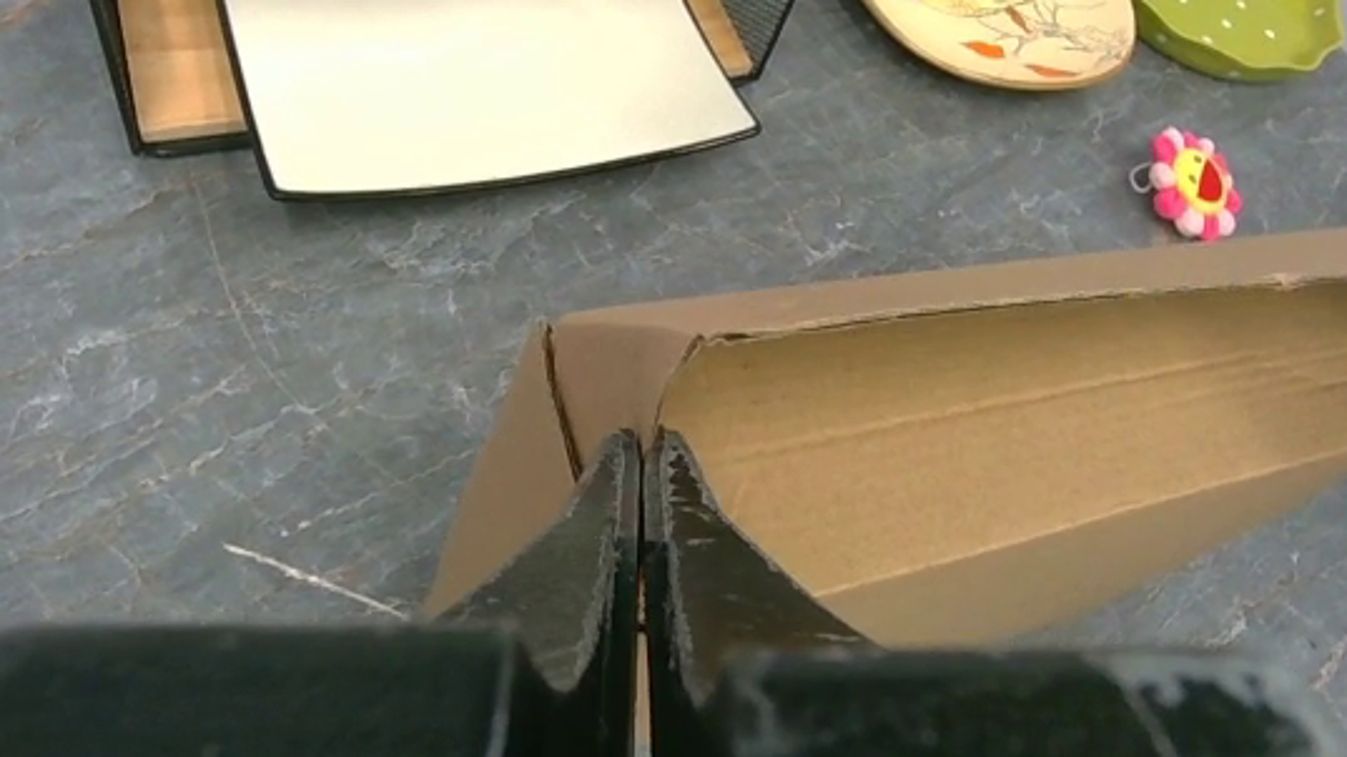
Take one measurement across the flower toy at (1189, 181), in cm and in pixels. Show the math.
Physical size ≈ 6.2 cm
Edges: (1152, 150), (1235, 219)
Size in the image = √((1235 − 1152)² + (219 − 150)²) = 108 px
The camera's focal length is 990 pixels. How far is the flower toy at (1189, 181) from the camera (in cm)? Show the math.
Depth = focal length × physical size ÷ size in the image = 990 × 6.2 ÷ 108 = 56.8 cm
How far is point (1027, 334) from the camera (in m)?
0.23
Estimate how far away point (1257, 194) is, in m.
0.58
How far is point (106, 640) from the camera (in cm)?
3.5
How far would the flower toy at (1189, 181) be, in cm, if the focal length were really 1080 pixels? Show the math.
Depth = focal length × physical size ÷ size in the image = 1080 × 6.2 ÷ 108 = 62.0 cm
